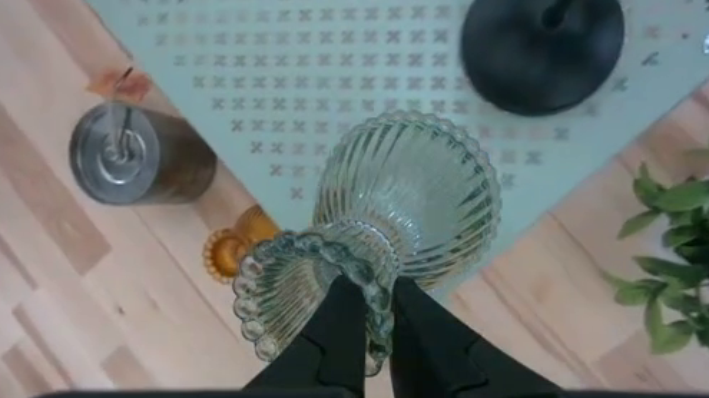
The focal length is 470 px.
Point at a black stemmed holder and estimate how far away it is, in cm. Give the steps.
Pixel: (542, 33)
Endpoints: (462, 42), (624, 32)
Span in pixels = sqrt((624 - 462)^2 + (42 - 32)^2) = 162 px
Real span ≈ 6.7 cm
Distance from the camera = focal length * real span / span in pixels = 470 * 6.7 / 162 = 19.4 cm
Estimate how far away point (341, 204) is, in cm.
13.8
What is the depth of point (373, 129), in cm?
14.4
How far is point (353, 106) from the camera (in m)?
0.231
